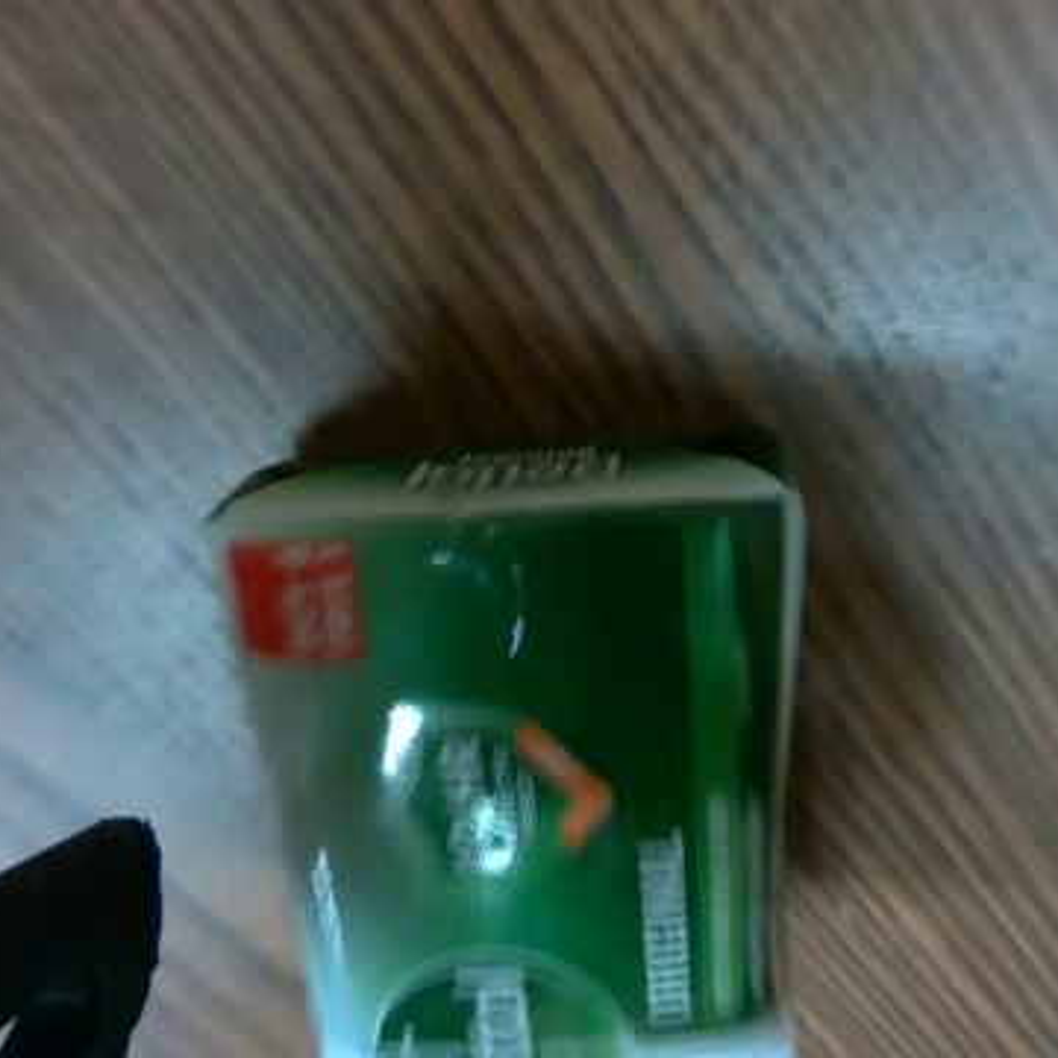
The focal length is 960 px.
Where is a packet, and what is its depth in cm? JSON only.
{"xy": [512, 612], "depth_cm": 8.3}
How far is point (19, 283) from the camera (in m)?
0.100
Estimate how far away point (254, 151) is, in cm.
9.5
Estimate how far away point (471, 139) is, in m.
0.095
